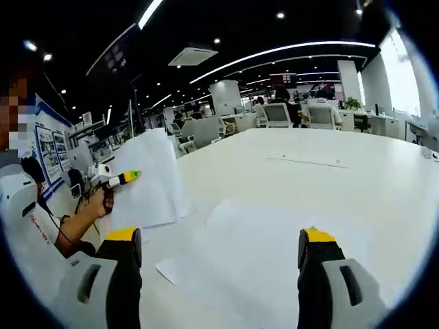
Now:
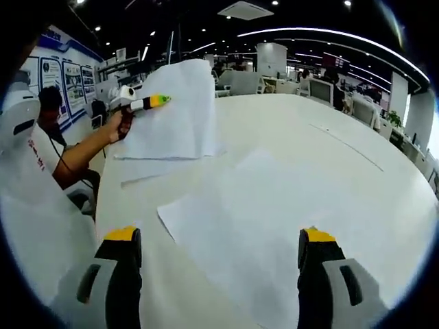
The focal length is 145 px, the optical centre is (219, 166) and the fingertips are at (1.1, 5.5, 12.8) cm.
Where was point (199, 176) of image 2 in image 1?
[180, 236]
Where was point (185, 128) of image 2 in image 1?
[159, 197]
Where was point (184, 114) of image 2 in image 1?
[155, 184]
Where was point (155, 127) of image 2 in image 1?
[134, 200]
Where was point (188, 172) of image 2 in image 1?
[170, 234]
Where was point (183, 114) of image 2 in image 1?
[154, 184]
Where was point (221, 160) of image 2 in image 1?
[195, 218]
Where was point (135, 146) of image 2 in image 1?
[121, 218]
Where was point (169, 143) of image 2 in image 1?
[149, 212]
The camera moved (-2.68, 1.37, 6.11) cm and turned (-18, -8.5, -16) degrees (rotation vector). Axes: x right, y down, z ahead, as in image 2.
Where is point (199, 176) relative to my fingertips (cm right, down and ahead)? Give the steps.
Same point in image 1: (180, 236)
Lens distortion: too large to triangulate
Depth: about 20.9 cm
Right of the camera = (x - centre x) * depth / focal length = (199 - 219) * 20.9 / 145 = -2.9 cm
Down from the camera = (y - centre y) * depth / focal length = (176 - 166) * 20.9 / 145 = 1.4 cm
Offset = (right, down, depth) - fingertips = (-2.9, 1.4, 20.9) - (1.1, 5.5, 12.8) = (-4.0, -4.1, 8.1) cm
Is that point where the fingertips would close? no
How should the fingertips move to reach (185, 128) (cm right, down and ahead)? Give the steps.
Same point in image 1: (159, 197)
Lens distortion: too large to triangulate
Depth: about 26.9 cm
Right of the camera: about -6.7 cm
Down from the camera: about -7.4 cm
Offset = (right, down, depth) - fingertips = (-6.7, -7.4, 26.9) - (1.1, 5.5, 12.8) = (-7.8, -12.9, 14.1) cm
Is that point where the fingertips would close? no
